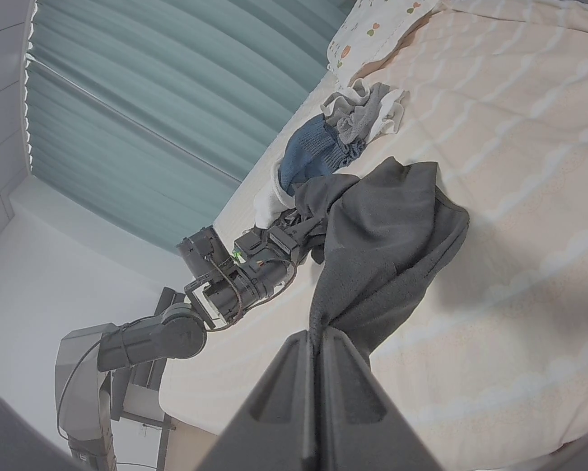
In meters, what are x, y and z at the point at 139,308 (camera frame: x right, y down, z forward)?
(-1.941, 0.948, 2.617)

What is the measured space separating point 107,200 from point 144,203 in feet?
1.767

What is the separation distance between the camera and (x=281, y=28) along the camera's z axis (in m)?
1.145

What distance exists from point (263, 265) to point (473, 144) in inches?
12.44

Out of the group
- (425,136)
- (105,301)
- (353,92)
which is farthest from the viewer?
(105,301)

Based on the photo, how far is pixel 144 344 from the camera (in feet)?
0.834

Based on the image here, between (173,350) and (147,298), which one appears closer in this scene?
(173,350)

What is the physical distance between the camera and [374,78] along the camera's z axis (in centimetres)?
51.0

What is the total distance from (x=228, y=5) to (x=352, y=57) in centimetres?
117.9

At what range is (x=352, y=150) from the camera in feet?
1.471

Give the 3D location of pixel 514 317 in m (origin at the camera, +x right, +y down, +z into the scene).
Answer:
(0.174, 0.071, 0.136)

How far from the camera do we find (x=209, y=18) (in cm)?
108.2

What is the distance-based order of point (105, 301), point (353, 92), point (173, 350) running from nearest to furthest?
point (173, 350) → point (353, 92) → point (105, 301)

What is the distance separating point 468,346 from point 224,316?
26.6 cm

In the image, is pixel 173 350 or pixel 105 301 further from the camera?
pixel 105 301

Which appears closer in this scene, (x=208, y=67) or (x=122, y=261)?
(x=208, y=67)

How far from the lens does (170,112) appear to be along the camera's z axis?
158.4 cm

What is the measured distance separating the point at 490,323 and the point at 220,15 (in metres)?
1.835

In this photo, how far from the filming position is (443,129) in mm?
275

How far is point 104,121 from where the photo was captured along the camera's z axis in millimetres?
1608

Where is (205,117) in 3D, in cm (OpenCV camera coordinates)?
(-70.2, -90.1, 162.8)

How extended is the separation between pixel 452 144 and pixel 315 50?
4.825ft

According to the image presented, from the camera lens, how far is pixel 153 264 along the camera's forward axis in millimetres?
2773
